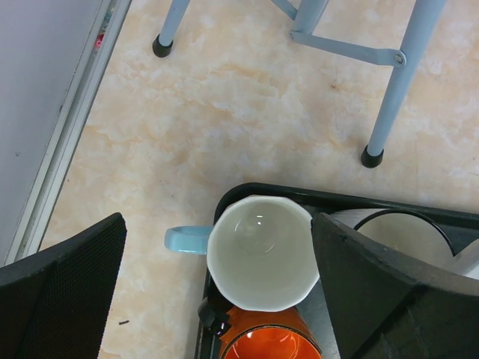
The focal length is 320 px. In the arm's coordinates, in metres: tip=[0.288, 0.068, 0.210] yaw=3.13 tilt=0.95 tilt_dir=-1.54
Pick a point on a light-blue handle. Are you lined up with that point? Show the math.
Light-blue handle: at (185, 238)
Going straight down, the gripper lands at: (224, 216)
Gap right in the picture ≈ -0.030 m
Gap up in the picture ≈ -0.017 m
Picture right, in the arm's axes = (cos(yaw), sin(yaw)) = (cos(3.13), sin(3.13)) = (-1.000, 0.012)
Picture up, in the arm's axes = (-sin(yaw), cos(yaw)) = (-0.012, -1.000)
Move = gap right × picture right + gap up × picture up = -0.030 × (-1.000, 0.012) + (-0.017) × (-0.012, -1.000) = (0.030, 0.017) m
Goal = tip + move = (0.288, 0.068) + (0.030, 0.017) = (0.318, 0.085) m
Distance to move = √(0.030² + 0.017²) = 0.034 m
Lined up (within 0.02 m)? 0.034 ≥ 0.02, so no
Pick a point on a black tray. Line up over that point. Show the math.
Black tray: at (467, 227)
Going straight down, the gripper lands at: (224, 216)
Gap right in the picture ≈ 0.240 m
Gap up in the picture ≈ -0.013 m
Picture right, in the arm's axes = (cos(yaw), sin(yaw)) = (cos(3.13), sin(3.13)) = (-1.000, 0.012)
Picture up, in the arm's axes = (-sin(yaw), cos(yaw)) = (-0.012, -1.000)
Move = gap right × picture right + gap up × picture up = 0.240 × (-1.000, 0.012) + (-0.013) × (-0.012, -1.000) = (-0.240, 0.016) m
Goal = tip + move = (0.288, 0.068) + (-0.240, 0.016) = (0.048, 0.084) m
Distance to move = √((-0.240)² + 0.016²) = 0.241 m
Lined up before the move (within 0.02 m)? 0.241 ≥ 0.02, so no
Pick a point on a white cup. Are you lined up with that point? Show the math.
White cup: at (257, 247)
Going straight down, the gripper lands at: (224, 216)
Gap right in the picture ≈ 0.030 m
Gap up in the picture ≈ -0.035 m
Picture right, in the arm's axes = (cos(yaw), sin(yaw)) = (cos(3.13), sin(3.13)) = (-1.000, 0.012)
Picture up, in the arm's axes = (-sin(yaw), cos(yaw)) = (-0.012, -1.000)
Move = gap right × picture right + gap up × picture up = 0.030 × (-1.000, 0.012) + (-0.035) × (-0.012, -1.000) = (-0.030, 0.035) m
Goal = tip + move = (0.288, 0.068) + (-0.030, 0.035) = (0.258, 0.103) m
Distance to move = √((-0.030)² + 0.035²) = 0.046 m
Lined up (within 0.02 m)? 0.046 ≥ 0.02, so no
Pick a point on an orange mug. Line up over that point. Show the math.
Orange mug: at (266, 339)
Going straight down, the gripper lands at: (224, 216)
Gap right in the picture ≈ 0.039 m
Gap up in the picture ≈ -0.128 m
Picture right, in the arm's axes = (cos(yaw), sin(yaw)) = (cos(3.13), sin(3.13)) = (-1.000, 0.012)
Picture up, in the arm's axes = (-sin(yaw), cos(yaw)) = (-0.012, -1.000)
Move = gap right × picture right + gap up × picture up = 0.039 × (-1.000, 0.012) + (-0.128) × (-0.012, -1.000) = (-0.037, 0.128) m
Goal = tip + move = (0.288, 0.068) + (-0.037, 0.128) = (0.251, 0.196) m
Distance to move = √((-0.037)² + 0.128²) = 0.133 m
Lined up before the move (within 0.02 m)? 0.133 ≥ 0.02, so no
